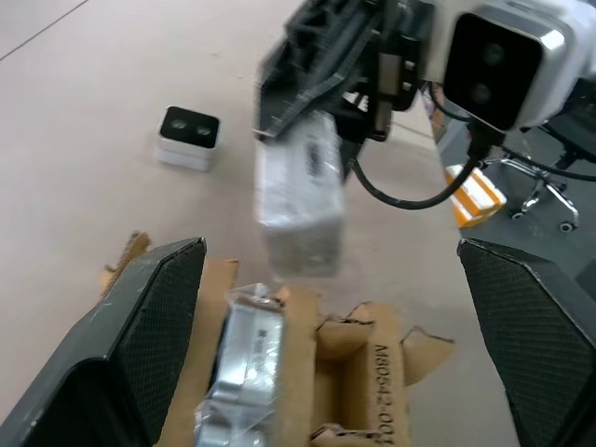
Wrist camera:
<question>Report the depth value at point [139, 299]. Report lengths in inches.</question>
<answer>Roughly 2.6 inches from the viewpoint.</answer>
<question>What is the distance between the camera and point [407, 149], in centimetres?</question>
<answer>I'd estimate 37.2 centimetres.</answer>
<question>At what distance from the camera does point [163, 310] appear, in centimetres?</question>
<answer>Point [163, 310] sits about 7.3 centimetres away.</answer>
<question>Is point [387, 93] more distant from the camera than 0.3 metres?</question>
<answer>nope</answer>
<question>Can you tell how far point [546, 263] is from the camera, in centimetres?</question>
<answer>Close to 7.6 centimetres.</answer>
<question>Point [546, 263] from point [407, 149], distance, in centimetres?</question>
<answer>Estimated: 31.3 centimetres.</answer>
